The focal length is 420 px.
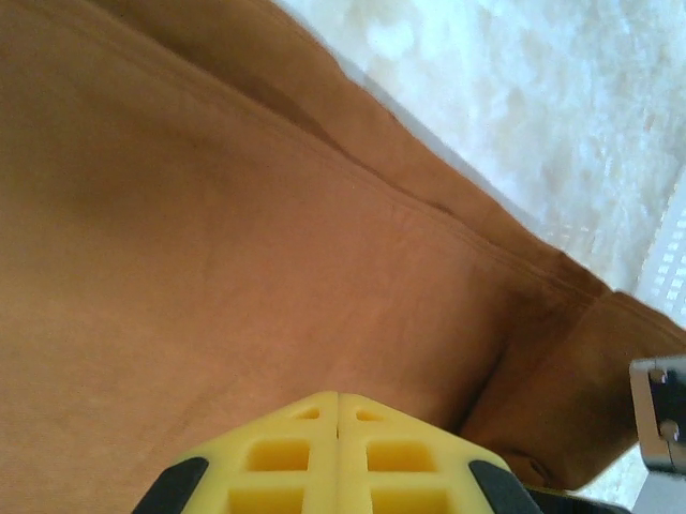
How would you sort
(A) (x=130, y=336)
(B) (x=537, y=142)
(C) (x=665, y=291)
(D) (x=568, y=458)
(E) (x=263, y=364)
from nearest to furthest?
(A) (x=130, y=336)
(E) (x=263, y=364)
(D) (x=568, y=458)
(B) (x=537, y=142)
(C) (x=665, y=291)

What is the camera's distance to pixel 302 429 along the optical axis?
74 millimetres

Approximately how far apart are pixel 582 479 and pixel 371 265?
0.494 ft

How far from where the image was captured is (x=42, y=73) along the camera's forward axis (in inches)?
4.70

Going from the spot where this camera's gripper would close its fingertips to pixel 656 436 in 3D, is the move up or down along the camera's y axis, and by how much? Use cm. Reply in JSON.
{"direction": "down", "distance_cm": 2.7}

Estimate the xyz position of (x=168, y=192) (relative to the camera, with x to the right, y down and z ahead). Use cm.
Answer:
(-5.7, -2.4, 14.4)

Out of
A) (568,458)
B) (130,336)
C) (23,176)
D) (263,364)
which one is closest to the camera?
(23,176)

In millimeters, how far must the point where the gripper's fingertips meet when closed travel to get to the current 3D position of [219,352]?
87

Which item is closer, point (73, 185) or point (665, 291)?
point (73, 185)

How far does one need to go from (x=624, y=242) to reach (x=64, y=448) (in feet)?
1.314

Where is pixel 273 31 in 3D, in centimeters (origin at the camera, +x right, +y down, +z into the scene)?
(-2.3, -8.3, 15.3)

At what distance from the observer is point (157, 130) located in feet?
0.454

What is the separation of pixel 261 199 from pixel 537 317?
207mm

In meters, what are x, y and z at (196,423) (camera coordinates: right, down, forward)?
(-0.056, 0.065, 0.167)

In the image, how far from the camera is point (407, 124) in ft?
0.664

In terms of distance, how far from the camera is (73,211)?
0.428 feet

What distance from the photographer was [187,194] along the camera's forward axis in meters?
0.148

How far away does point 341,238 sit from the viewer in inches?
7.42

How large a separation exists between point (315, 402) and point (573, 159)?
0.277 meters

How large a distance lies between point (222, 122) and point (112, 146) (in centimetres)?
3.7

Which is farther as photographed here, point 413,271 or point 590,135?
point 590,135

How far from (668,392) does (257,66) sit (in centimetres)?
18.6

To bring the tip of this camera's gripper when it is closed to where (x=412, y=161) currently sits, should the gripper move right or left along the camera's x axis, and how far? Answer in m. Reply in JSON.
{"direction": "right", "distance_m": 0.036}

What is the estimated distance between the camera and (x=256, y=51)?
0.150 m

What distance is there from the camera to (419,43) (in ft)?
0.642

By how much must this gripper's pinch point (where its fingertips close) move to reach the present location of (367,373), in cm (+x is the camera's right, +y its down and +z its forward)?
(1.5, 2.3, 12.1)

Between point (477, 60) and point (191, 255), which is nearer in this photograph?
point (191, 255)
